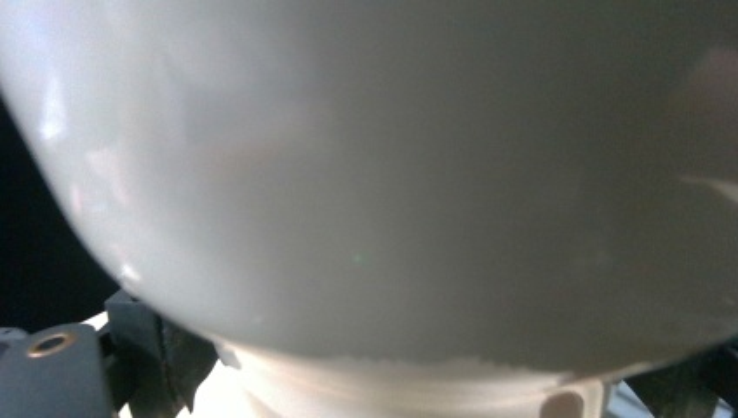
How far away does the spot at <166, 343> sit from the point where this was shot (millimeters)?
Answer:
around 68mm
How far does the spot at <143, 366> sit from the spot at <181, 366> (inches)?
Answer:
around 0.3in
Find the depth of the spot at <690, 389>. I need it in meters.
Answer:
around 0.067m
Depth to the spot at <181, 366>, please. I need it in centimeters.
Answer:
around 7.1cm
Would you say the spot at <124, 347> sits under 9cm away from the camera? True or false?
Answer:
true
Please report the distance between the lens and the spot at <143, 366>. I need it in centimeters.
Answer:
around 6.7cm
